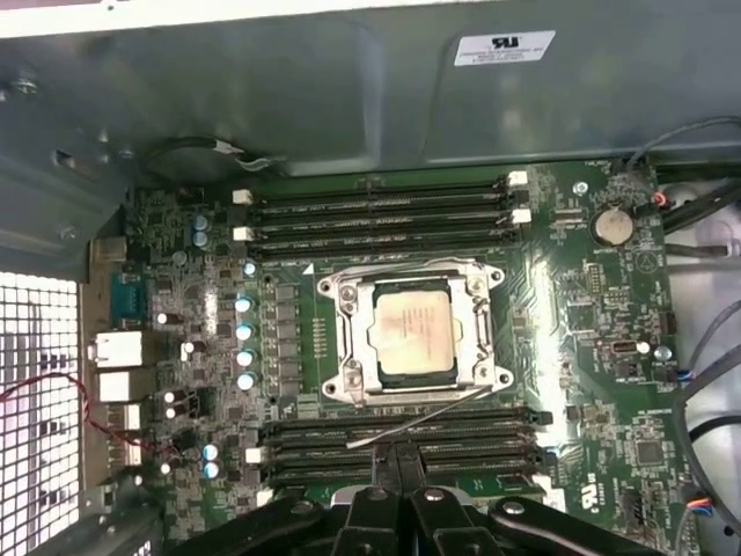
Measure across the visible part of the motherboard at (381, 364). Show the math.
Physical size ≈ 28.4 cm
Edge pixels: (154, 373), (674, 353)
Size in pixels = sqrt((674 - 154)^2 + (373 - 353)^2) = 520 px
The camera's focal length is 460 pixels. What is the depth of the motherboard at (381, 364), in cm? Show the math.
Depth = focal length * physical size / size in pixels = 460 * 28.4 / 520 = 25.1 cm
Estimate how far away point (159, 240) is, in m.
0.26
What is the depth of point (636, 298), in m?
0.25
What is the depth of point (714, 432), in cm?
25.5
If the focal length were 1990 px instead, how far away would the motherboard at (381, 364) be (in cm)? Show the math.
Depth = focal length * physical size / size in pixels = 1990 * 28.4 / 520 = 108.7 cm
